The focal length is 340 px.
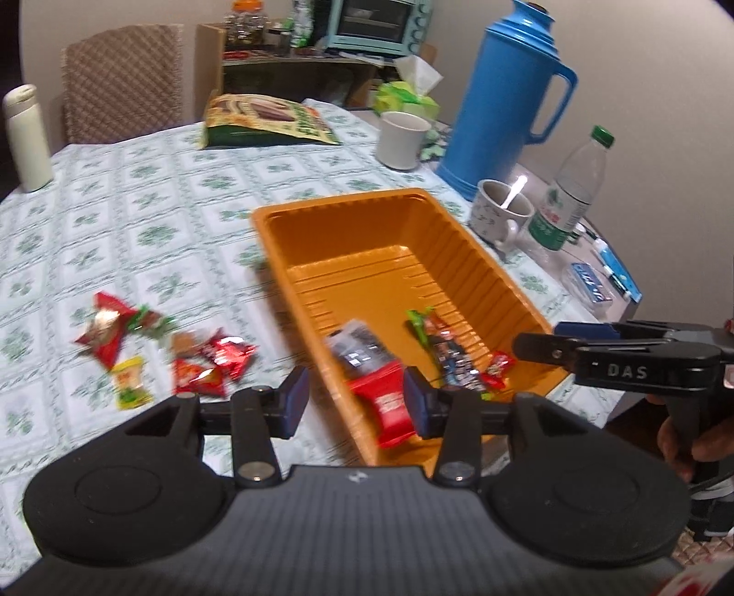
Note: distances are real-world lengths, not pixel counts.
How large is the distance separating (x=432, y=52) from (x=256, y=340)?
142.1 cm

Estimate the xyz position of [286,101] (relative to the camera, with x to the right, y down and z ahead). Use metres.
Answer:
(-0.150, -0.398, 0.634)

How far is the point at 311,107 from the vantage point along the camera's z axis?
708 mm

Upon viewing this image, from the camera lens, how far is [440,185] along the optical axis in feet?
1.773

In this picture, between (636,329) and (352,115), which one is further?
(352,115)

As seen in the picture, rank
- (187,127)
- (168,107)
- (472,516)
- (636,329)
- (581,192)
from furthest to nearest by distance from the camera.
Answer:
(168,107)
(187,127)
(581,192)
(636,329)
(472,516)

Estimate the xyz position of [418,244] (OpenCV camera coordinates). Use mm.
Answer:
(73, -55, 401)

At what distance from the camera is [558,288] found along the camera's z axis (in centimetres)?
41.3

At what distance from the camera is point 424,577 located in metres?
0.035

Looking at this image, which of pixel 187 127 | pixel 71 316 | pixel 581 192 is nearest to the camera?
pixel 71 316

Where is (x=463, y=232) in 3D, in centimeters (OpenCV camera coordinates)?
(11.5, -6.2, 35.4)

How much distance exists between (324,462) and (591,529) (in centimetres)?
22.4

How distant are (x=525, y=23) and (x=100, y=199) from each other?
0.665 metres

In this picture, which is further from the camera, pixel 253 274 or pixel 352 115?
pixel 352 115

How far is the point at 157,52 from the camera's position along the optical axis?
0.761 metres

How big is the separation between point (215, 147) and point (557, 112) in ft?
1.859

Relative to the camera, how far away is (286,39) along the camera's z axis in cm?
91.7

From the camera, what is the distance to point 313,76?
1.328 metres

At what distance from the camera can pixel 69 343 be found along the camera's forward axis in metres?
0.238

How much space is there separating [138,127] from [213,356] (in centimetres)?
108.6

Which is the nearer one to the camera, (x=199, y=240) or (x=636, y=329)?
(x=636, y=329)

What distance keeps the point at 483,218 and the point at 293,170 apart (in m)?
0.286

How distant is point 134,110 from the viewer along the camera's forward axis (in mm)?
850
